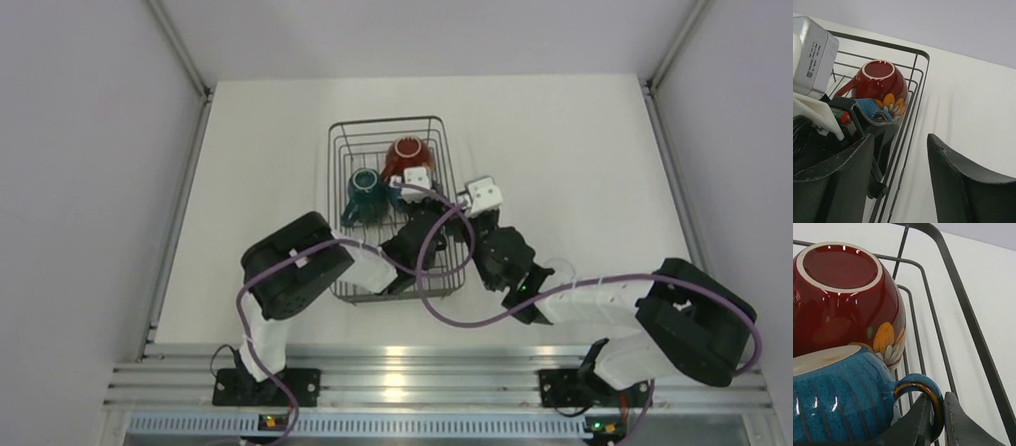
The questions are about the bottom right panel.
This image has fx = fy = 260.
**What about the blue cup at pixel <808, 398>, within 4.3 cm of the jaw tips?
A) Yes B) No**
B) No

